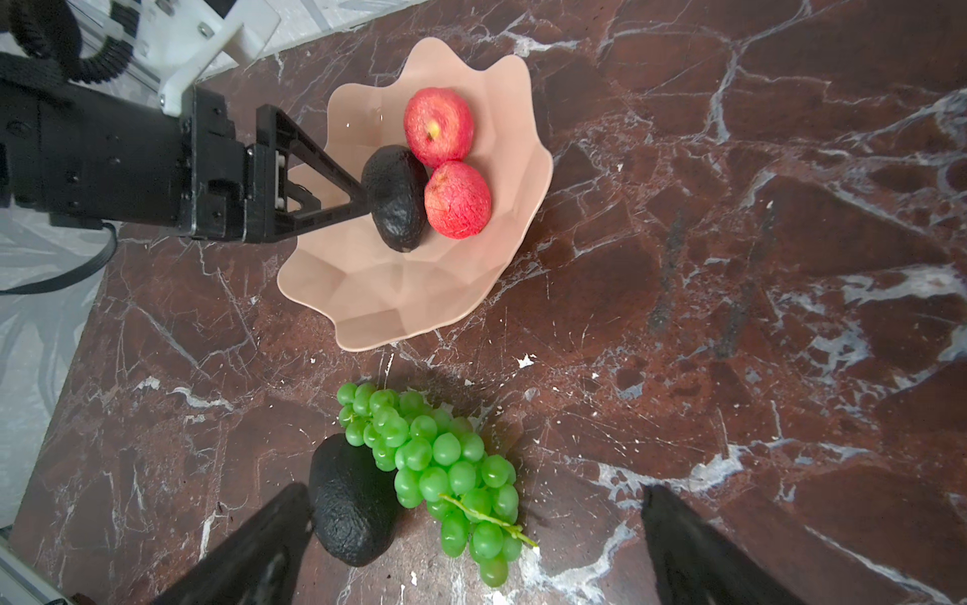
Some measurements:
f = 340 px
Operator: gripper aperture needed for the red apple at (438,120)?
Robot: roughly 5.7 cm
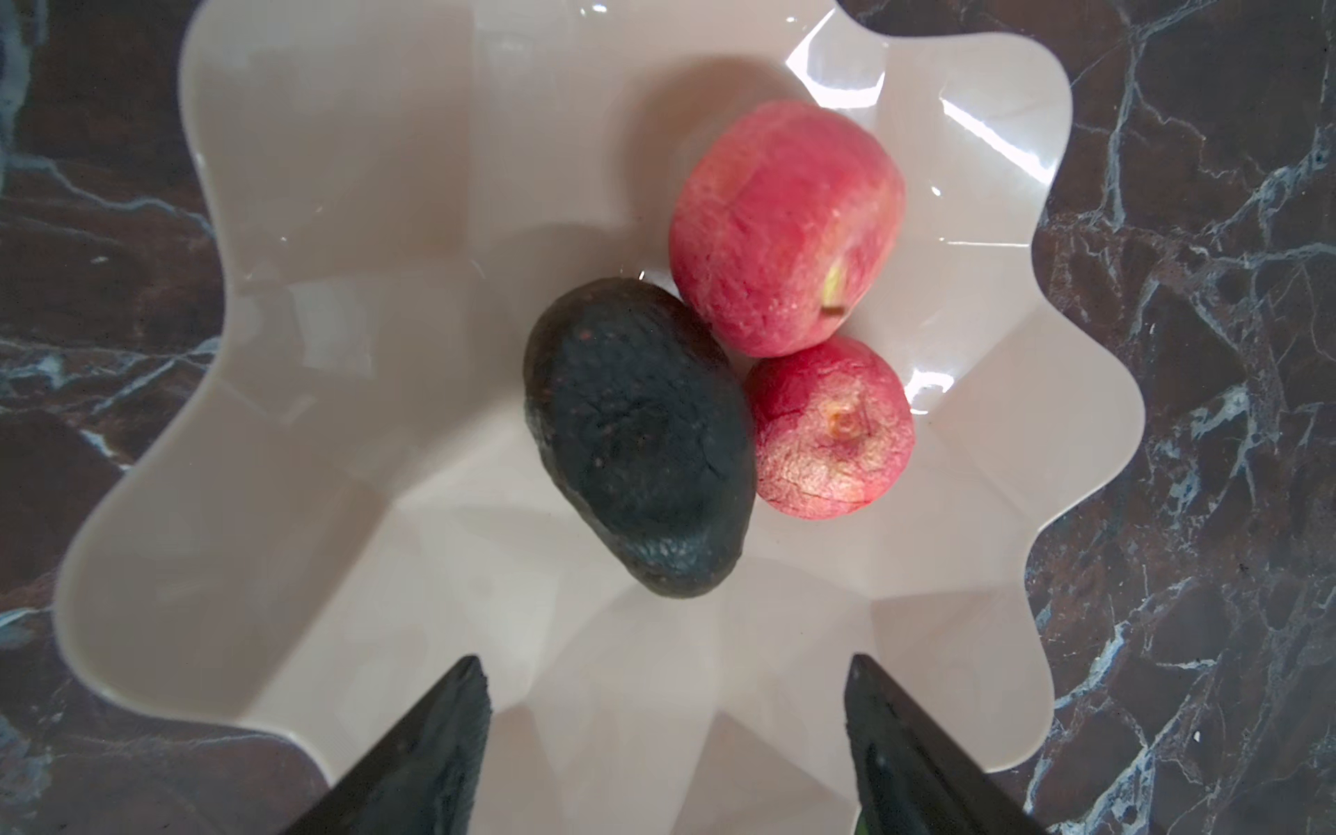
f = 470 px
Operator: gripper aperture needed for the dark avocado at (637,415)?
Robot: roughly 5.3 cm
